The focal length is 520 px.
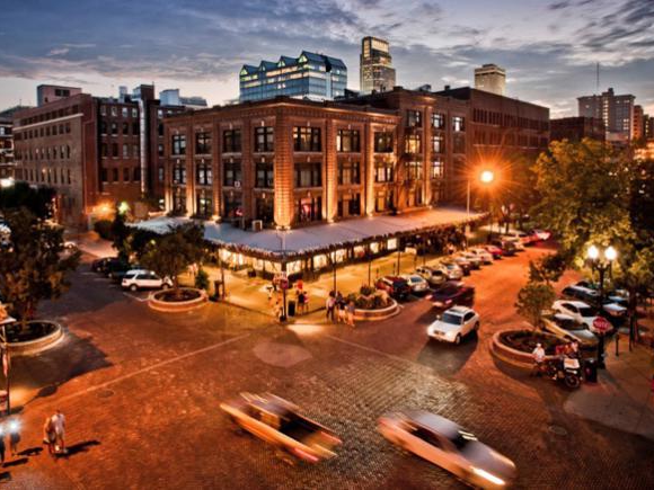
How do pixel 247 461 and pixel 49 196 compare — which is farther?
pixel 49 196

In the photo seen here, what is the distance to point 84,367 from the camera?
71.5ft

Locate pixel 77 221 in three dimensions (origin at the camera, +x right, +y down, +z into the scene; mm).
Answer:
(-32583, -3095, 66827)

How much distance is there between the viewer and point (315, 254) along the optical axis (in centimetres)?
3612

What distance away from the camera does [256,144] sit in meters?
42.5

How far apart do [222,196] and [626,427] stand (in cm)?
3563

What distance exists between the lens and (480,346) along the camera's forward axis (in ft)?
83.0

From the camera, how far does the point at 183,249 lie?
31.2m

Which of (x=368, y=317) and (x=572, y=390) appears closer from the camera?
(x=572, y=390)

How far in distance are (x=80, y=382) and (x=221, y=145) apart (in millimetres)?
28930

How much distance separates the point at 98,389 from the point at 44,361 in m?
4.79

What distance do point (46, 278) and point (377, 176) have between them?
32.4 m

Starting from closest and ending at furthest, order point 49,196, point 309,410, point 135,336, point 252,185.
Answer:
point 309,410 < point 135,336 < point 252,185 < point 49,196

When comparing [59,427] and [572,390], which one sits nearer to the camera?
[59,427]

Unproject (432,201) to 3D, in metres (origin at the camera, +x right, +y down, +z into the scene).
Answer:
(11.67, -4.90, 58.78)

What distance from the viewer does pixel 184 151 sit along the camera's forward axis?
5088 centimetres

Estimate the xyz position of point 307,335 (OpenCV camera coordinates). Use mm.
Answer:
(-1022, 4598, 26669)

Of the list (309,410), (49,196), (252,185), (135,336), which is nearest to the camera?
(309,410)

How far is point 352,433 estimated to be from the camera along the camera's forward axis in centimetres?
1676

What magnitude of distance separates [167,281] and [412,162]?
2896 cm

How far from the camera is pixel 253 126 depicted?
42.4 meters

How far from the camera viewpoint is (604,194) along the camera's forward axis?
86.3ft

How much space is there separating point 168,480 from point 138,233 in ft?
102
